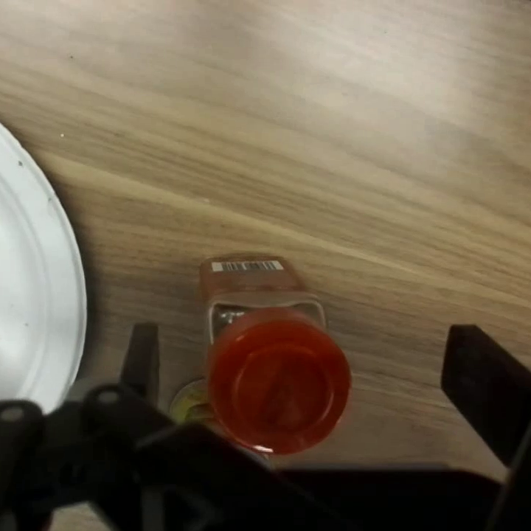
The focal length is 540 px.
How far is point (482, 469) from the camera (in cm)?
29.2
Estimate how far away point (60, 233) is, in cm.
23.7
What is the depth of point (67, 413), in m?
0.117
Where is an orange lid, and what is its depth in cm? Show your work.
Position in the image: (279, 367)
Edges: (279, 307), (279, 453)
Size in the image = 453 - 307 = 146 px
True size ~ 4.6 cm
Depth = focal length * true size / size in the image = 540 * 4.6 / 146 = 17.0 cm
